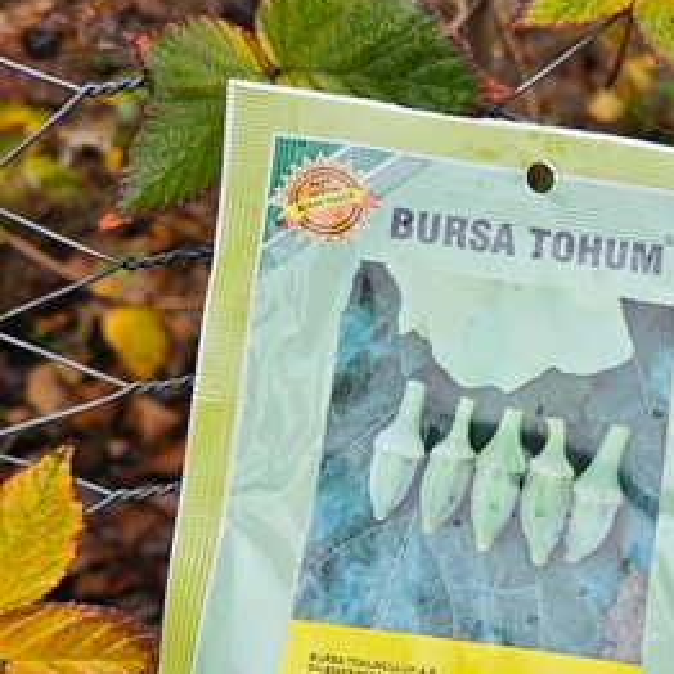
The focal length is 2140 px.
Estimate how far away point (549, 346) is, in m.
0.410
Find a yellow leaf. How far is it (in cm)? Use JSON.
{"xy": [657, 14], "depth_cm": 41.4}
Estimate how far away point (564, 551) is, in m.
0.406
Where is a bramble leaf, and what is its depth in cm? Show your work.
Position in the image: (286, 55)
Edge pixels: (132, 142), (430, 14)
Span in the image = √((430 - 132)² + (142 - 14)²) = 324 px
Actual span ≈ 6.2 cm
Depth = focal length · actual span / span in the image = 2140 · 6.2 / 324 = 41.0 cm
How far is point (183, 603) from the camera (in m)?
0.404
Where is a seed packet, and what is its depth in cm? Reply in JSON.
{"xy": [464, 549], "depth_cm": 40.5}
